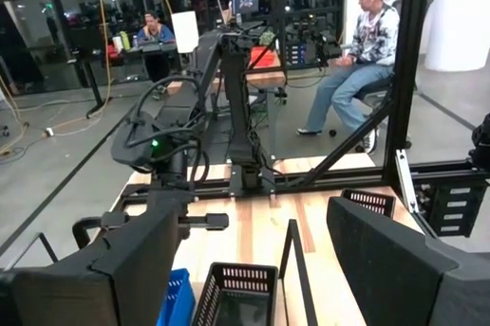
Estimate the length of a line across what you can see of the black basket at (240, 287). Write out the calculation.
Actual span: about 12.0 cm
Edge pixels: (201, 293), (274, 298)
Span in pixels = sqrt((274 - 201)^2 + (298 - 293)^2) = 73 px
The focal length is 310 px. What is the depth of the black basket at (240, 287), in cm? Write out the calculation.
Depth = focal length * actual span / span in pixels = 310 * 12.0 / 73 = 51.0 cm
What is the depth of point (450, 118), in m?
2.941
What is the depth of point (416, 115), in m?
3.096
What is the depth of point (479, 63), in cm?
395.4
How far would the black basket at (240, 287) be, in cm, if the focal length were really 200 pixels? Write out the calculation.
Depth = focal length * actual span / span in pixels = 200 * 12.0 / 73 = 32.9 cm
